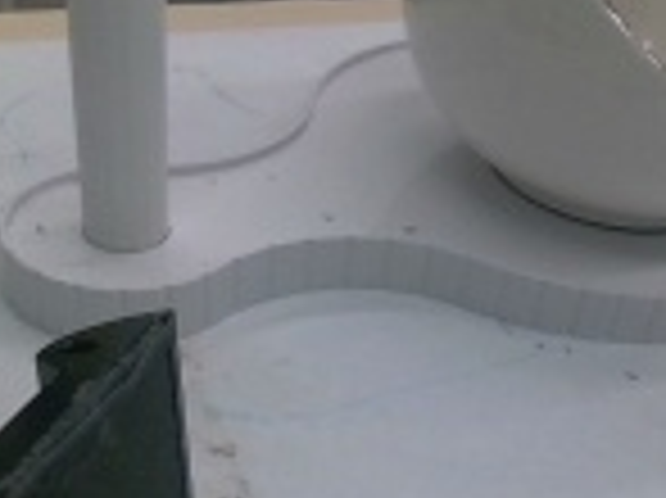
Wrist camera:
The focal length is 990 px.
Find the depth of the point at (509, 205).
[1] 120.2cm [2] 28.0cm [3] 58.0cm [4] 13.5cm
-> 2
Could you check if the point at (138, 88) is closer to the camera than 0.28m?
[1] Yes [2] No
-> 1
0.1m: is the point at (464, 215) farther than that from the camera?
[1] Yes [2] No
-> 1
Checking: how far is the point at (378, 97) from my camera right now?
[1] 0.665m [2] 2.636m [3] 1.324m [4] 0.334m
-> 4
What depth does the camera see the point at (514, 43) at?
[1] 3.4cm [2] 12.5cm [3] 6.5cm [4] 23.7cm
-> 4
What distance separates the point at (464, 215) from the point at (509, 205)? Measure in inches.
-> 0.6in
